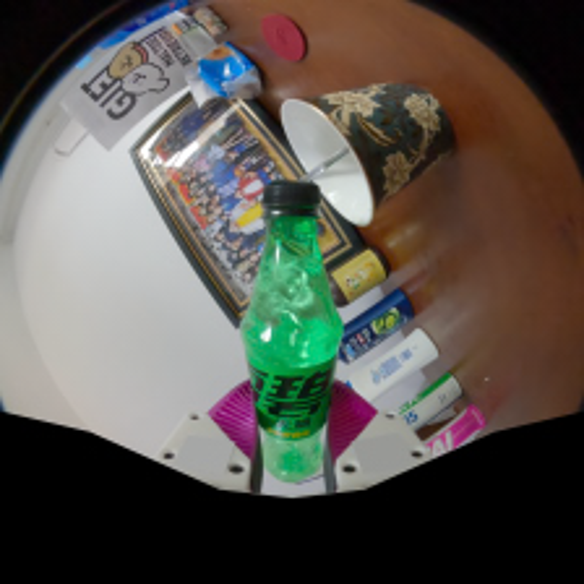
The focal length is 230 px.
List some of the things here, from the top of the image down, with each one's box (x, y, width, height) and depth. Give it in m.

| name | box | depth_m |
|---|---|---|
| floral lamp shade | [313, 83, 141, 120] | 0.087 |
| framed group photo | [130, 94, 232, 232] | 0.451 |

